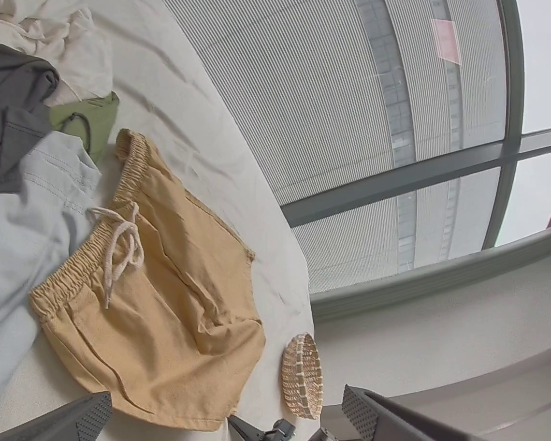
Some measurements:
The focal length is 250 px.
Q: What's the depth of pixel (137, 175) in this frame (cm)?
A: The depth is 29.0 cm.
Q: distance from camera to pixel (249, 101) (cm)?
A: I'd say 119.1 cm.
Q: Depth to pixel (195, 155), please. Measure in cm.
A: 55.8 cm from the camera.
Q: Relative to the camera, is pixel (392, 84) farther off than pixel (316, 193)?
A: No
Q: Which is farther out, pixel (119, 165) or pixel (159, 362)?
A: Pixel (119, 165) is further away.
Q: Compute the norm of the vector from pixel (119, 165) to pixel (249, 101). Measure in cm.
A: Approximately 101.3 cm.
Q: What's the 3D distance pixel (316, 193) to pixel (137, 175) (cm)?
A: They're about 138.7 cm apart.
